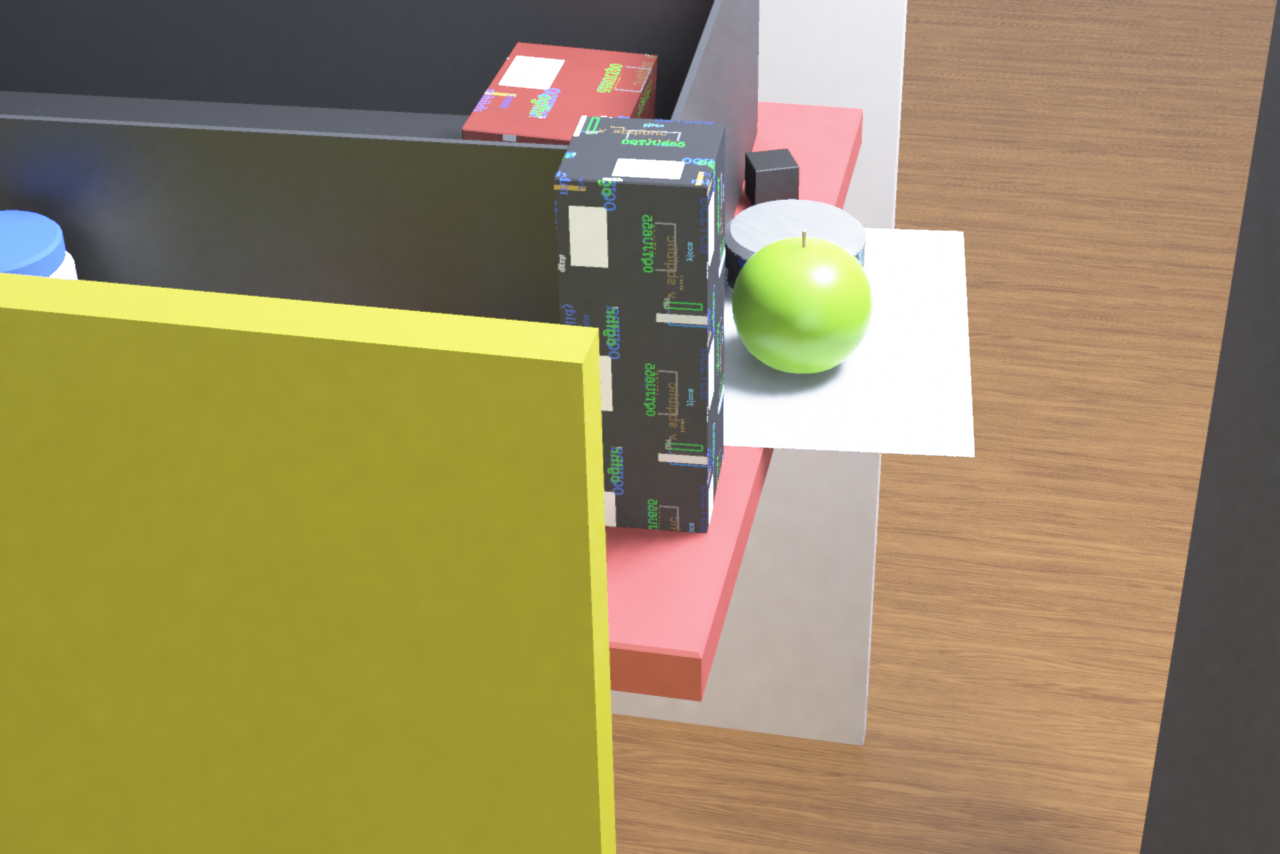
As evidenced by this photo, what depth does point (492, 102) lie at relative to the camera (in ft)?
4.069

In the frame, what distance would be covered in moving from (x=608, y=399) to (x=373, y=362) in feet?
1.273

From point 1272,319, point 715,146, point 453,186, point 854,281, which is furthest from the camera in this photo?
point 1272,319

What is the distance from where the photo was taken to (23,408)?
0.625 m

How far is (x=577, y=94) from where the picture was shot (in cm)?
125.9

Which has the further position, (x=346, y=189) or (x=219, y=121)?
(x=219, y=121)

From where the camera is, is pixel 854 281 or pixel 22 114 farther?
pixel 22 114

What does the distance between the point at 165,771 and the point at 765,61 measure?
1.054m

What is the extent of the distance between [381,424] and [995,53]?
9.905 feet

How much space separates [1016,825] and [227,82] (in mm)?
1010

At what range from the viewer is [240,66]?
1437 millimetres

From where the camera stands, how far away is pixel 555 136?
119.6 cm

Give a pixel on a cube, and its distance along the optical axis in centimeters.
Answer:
(771, 176), 129.0 centimeters

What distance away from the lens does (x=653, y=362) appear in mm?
955

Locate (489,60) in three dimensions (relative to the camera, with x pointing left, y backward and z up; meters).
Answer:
(0.105, -1.402, 0.255)

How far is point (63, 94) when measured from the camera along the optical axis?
1.473 metres

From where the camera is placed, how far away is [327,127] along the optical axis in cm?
141.6

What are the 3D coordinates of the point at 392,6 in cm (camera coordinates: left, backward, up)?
(17.1, -139.2, 29.0)
